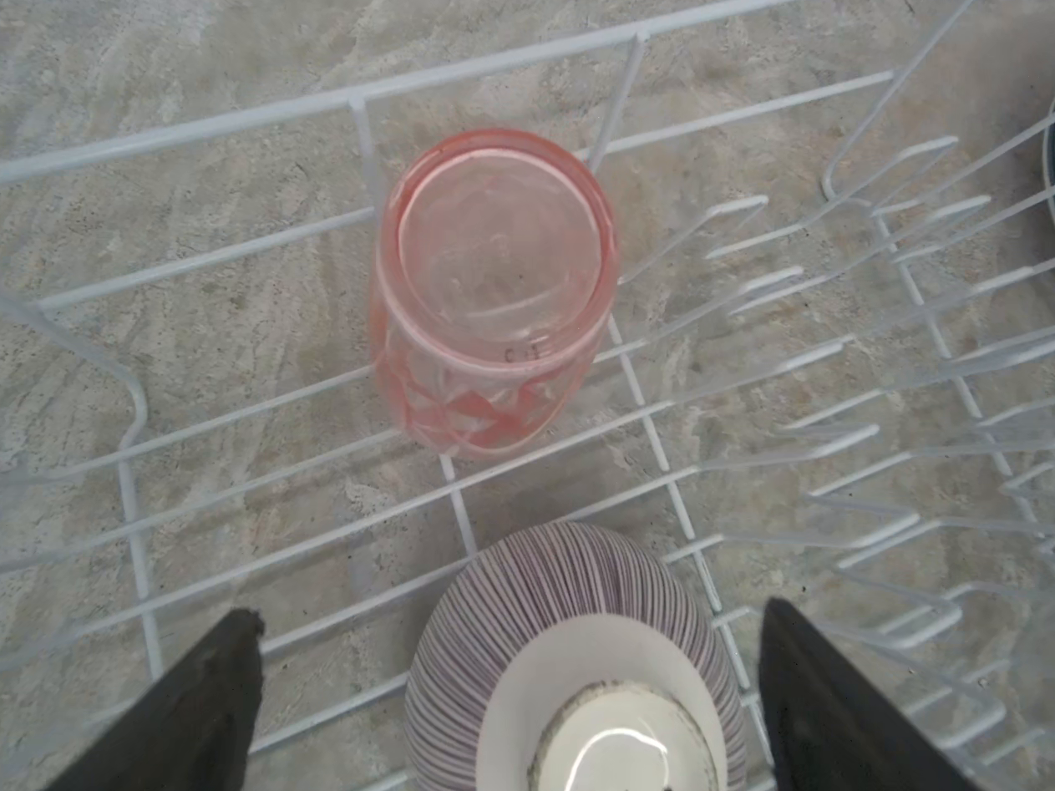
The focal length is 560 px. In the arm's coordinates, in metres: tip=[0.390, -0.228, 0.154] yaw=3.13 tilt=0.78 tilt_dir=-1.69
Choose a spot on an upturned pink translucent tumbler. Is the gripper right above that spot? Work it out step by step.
Upturned pink translucent tumbler: pixel (494, 287)
Spot straight below the gripper: (462, 575)
Offset right in the image ~ 0.003 m
Offset up in the image ~ 0.068 m
Image right, in the arm's axes = (cos(yaw), sin(yaw)) = (cos(3.13), sin(3.13)) = (-1.000, 0.012)
Image up, in the arm's axes = (-sin(yaw), cos(yaw)) = (-0.012, -1.000)
Move = offset right * image right + offset up * image up = 0.003 * (-1.000, 0.012) + 0.068 * (-0.012, -1.000) = (-0.004, -0.068) m
Goal = tip + move = (0.390, -0.228) + (-0.004, -0.068) = (0.386, -0.296) m
Length of the move = sqrt((-0.004)**2 + (-0.068)**2) = 0.068 m
Lined up (within 0.02 m)? 0.068 >= 0.02, so no
